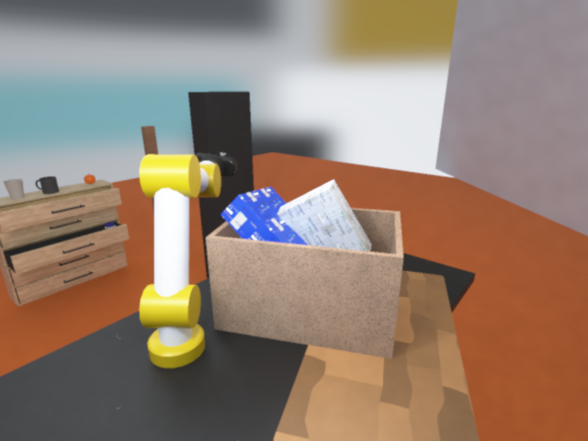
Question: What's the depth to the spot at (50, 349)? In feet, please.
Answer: 5.5

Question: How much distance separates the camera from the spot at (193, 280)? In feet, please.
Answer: 7.5

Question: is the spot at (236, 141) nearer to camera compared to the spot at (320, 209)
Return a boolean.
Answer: false

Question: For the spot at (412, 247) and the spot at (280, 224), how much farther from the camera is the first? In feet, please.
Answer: 6.5

